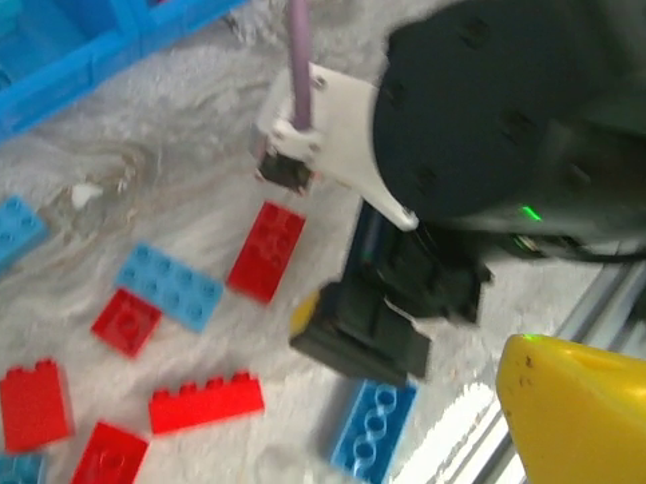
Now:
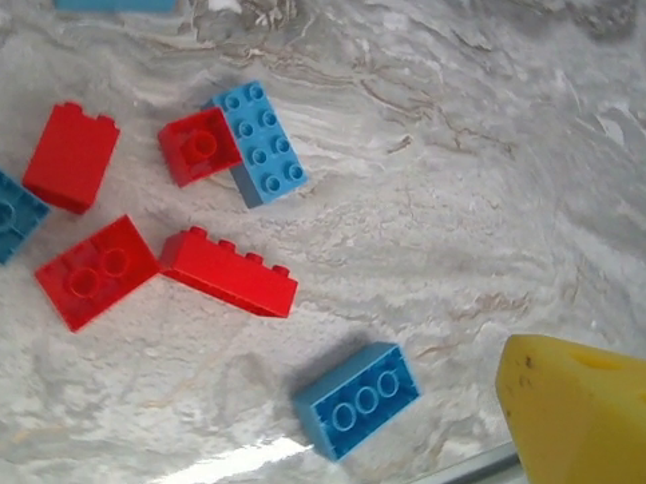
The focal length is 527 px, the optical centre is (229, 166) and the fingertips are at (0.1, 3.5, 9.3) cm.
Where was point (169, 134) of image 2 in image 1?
[101, 329]
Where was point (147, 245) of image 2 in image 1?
[129, 430]
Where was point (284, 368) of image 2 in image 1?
[303, 437]
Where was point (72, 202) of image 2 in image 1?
[56, 437]
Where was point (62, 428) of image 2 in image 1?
out of view
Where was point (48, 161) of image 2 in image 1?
[18, 423]
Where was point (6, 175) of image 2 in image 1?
out of view
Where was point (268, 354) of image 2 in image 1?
[283, 436]
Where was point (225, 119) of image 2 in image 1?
[130, 291]
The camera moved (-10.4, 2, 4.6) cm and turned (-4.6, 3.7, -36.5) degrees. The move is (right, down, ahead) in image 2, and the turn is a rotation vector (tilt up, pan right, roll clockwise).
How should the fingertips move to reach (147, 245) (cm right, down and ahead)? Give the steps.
Match in image 1: (129, 430)
Lens distortion: small
Without the rotation = (129, 430) rotated by (4.6, -3.7, 36.5) degrees = (-26, 268)
Parallax in x = -26 − 147 = -173 px
Pixels from centre = -26 − 229 = -255 px
Depth = (focal length × move right − pixels from centre × move ahead) ÷ parallax = (527 × (-10.4) − (-255) × 4.6) ÷ (-173) = (-5480.8 − (-1173)) ÷ (-173) = -4307.8 ÷ (-173) = 24.9 cm
Right of the camera = (x − centre x) × depth ÷ focal length = (147 − 229) × 24.9 ÷ 527 = -3.9 cm
Down from the camera = (y − centre y) × depth ÷ focal length = (245 − 166) × 24.9 ÷ 527 = 3.7 cm
Offset = (right, down, depth) − fingertips = (-3.9, 3.7, 24.9) − (0.1, 3.5, 9.3) = (-4.0, 0.2, 15.6) cm
Between the fingers? no
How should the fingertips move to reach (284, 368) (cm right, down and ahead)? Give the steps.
Match in image 1: (303, 437)
Lens distortion: small
Without the rotation = (303, 437) rotated by (4.6, -3.7, 36.5) degrees = (112, 370)
Parallax in x = 112 − 284 = -172 px
Pixels from centre = 112 − 229 = -117 px
Depth = (focal length × move right − pixels from centre × move ahead) ÷ parallax = (527 × (-10.4) − (-117) × 4.6) ÷ (-172) = (-5480.8 − (-538.2)) ÷ (-172) = -4942.6 ÷ (-172) = 28.7 cm
Right of the camera = (x − centre x) × depth ÷ focal length = (284 − 229) × 28.7 ÷ 527 = 3.0 cm
Down from the camera = (y − centre y) × depth ÷ focal length = (368 − 166) × 28.7 ÷ 527 = 11.0 cm
Offset = (right, down, depth) − fingertips = (3.0, 11.0, 28.7) − (0.1, 3.5, 9.3) = (2.9, 7.5, 19.4) cm
Between the fingers? no
